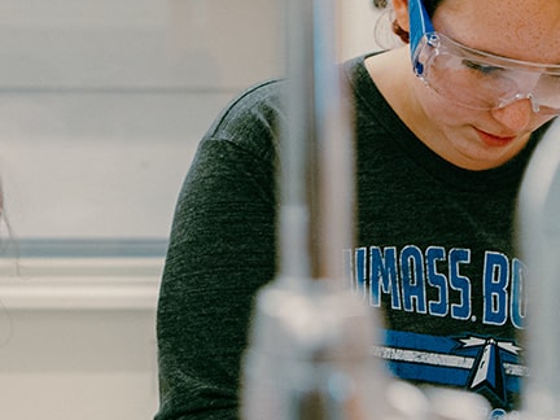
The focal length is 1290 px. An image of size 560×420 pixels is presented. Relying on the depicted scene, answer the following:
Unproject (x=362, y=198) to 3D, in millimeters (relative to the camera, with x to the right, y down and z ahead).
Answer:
(78, -10, 1299)

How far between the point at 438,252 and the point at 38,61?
1.95 m

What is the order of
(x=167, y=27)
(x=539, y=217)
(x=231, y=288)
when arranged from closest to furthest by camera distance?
(x=539, y=217) → (x=231, y=288) → (x=167, y=27)

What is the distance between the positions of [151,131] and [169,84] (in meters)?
0.13

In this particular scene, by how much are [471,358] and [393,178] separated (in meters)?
0.20

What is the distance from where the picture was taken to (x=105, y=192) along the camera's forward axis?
10.4 ft

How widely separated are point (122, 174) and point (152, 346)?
1.66ft

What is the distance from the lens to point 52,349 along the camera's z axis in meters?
2.84

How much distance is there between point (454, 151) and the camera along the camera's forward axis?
4.38 feet

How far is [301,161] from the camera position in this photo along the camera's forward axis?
44cm

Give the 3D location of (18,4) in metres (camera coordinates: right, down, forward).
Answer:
(-0.62, -0.49, 3.02)

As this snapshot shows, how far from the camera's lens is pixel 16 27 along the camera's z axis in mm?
3023

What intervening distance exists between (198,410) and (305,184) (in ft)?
2.50

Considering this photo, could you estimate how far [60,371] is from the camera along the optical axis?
9.30 ft

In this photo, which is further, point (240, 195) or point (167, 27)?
point (167, 27)

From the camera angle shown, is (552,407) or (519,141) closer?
(552,407)

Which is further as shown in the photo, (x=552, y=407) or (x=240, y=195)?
(x=240, y=195)

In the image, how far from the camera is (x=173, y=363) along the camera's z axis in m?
1.21

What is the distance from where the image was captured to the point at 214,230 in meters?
1.20

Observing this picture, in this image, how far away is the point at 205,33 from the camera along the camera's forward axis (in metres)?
3.13

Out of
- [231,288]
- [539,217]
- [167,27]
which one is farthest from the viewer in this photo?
[167,27]

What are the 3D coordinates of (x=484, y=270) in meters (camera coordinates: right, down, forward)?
(0.19, 0.06, 1.28)

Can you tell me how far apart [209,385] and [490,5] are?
0.44 m
